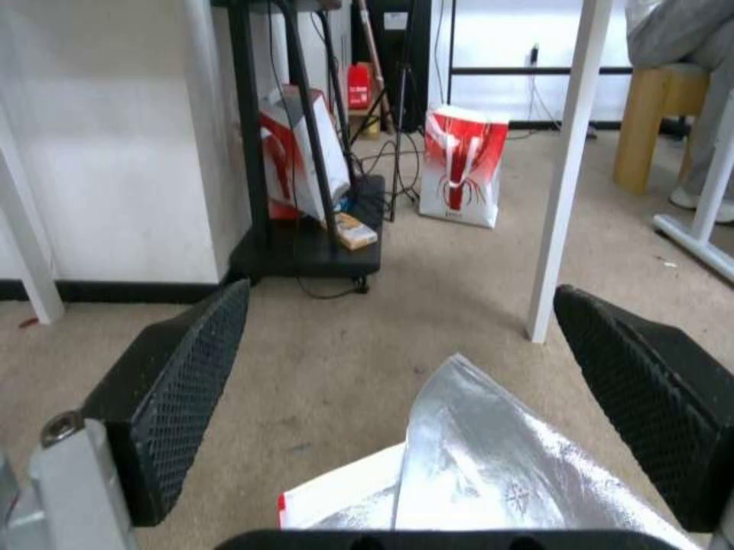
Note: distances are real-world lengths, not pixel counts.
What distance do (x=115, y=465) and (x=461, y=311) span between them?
3.107 feet

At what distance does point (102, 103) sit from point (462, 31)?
2.377m

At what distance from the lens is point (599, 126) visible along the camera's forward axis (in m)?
2.755

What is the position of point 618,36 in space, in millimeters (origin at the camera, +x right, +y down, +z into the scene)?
(1732, -1253, 2523)

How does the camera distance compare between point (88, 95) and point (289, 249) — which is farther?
point (289, 249)

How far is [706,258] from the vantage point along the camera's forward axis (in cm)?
111.9

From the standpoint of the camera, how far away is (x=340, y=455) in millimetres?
640

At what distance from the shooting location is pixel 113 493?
0.202ft

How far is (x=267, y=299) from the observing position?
1013 mm

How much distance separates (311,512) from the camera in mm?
230

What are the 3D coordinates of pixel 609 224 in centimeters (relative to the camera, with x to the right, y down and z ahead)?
(91.9, -15.1, 139.6)

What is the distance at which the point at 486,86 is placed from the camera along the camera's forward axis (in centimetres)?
267.4

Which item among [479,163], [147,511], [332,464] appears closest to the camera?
[147,511]

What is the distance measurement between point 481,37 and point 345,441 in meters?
2.567

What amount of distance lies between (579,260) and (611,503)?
1.077m

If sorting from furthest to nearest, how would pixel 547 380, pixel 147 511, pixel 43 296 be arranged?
pixel 43 296 → pixel 547 380 → pixel 147 511

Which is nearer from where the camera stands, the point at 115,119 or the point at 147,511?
the point at 147,511

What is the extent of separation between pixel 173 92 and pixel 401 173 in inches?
48.48

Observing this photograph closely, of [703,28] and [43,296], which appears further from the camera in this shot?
[703,28]

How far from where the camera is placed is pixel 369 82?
244.9cm

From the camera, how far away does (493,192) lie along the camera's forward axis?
135.4 cm

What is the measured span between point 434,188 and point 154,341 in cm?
136.9

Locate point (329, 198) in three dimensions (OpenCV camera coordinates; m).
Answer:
(-0.103, -0.162, 1.013)
